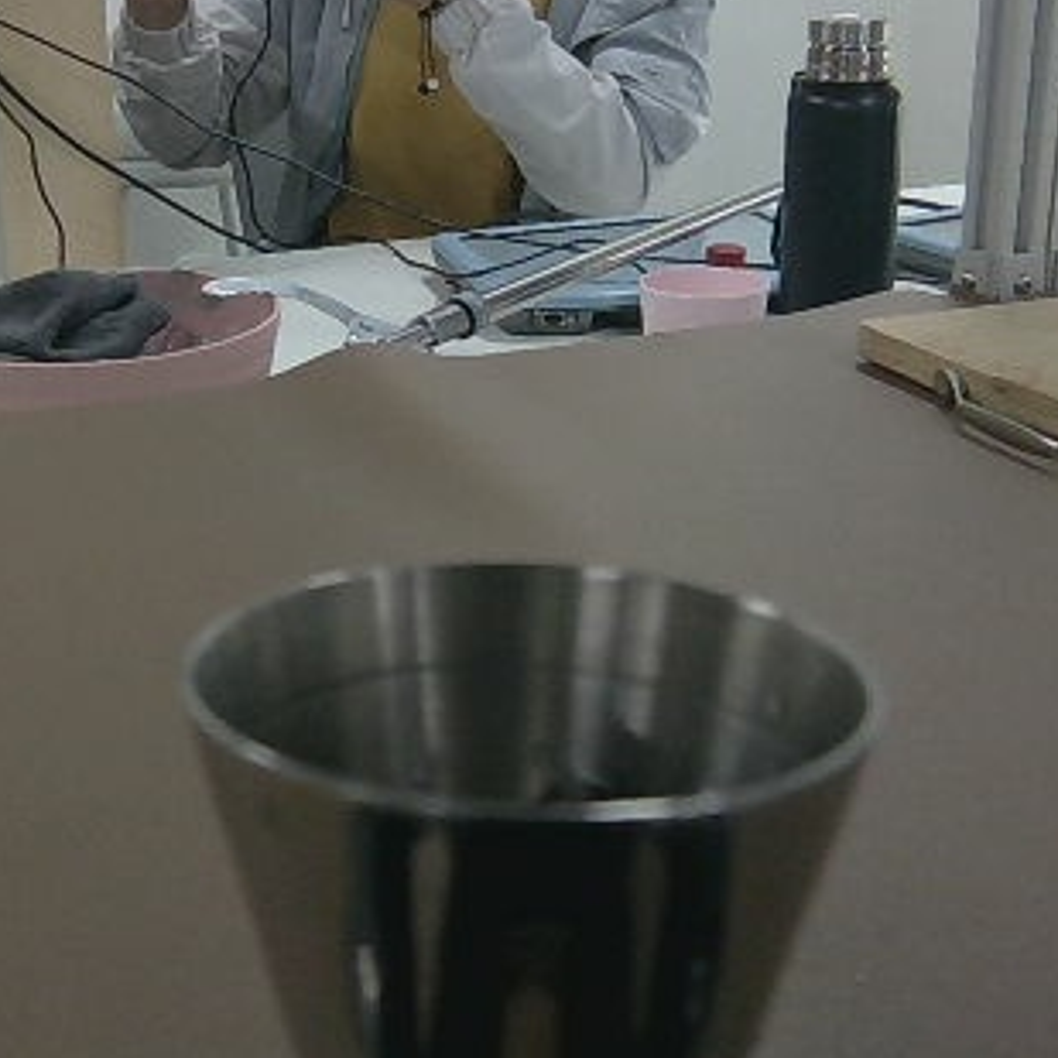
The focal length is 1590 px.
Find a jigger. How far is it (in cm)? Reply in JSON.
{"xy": [525, 895], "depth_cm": 14.9}
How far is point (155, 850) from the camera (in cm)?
36.9
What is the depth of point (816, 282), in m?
1.004
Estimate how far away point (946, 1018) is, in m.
0.308
